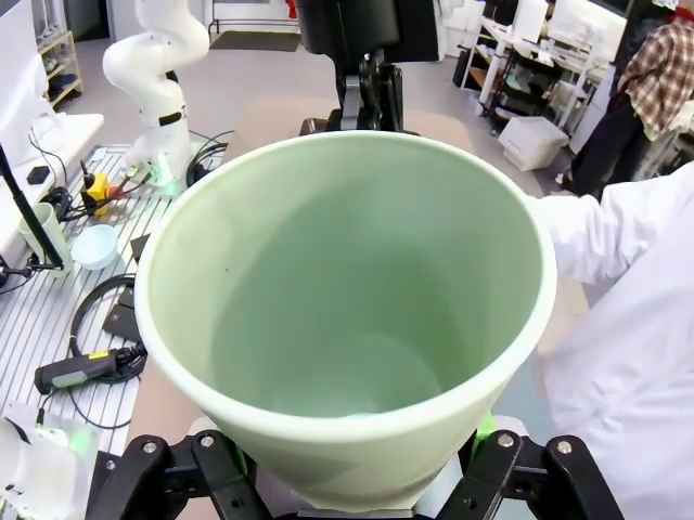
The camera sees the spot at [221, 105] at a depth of 9 ft.
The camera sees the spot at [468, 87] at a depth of 11 ft.
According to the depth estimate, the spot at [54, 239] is 2 ft from the camera.
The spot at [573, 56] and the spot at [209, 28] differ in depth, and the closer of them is the spot at [573, 56].
